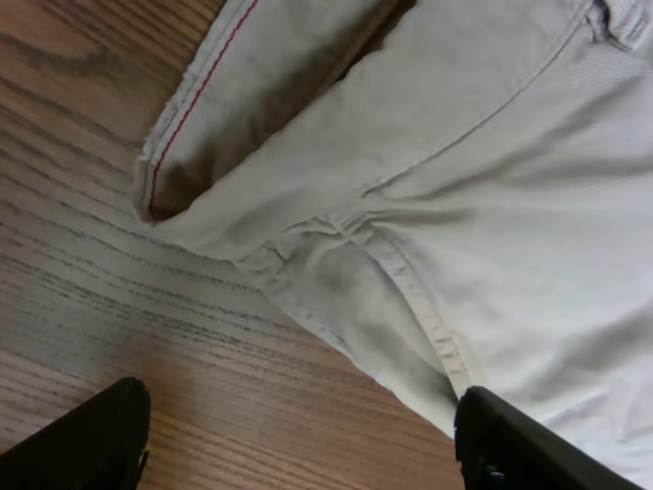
The surface at column 410, row 154 has a depth from the camera of 14.9 centimetres.
Of the surface at column 369, row 229 and the surface at column 607, row 410, the one nearer the lens is the surface at column 369, row 229.
distance from the surface at column 486, row 136 to the surface at column 607, row 410 is roughly 14.9 centimetres
The distance from the camera to the surface at column 395, row 353 comes out to 17.9 centimetres.
From the look of it, the surface at column 486, row 136 is 15.3 centimetres from the camera.
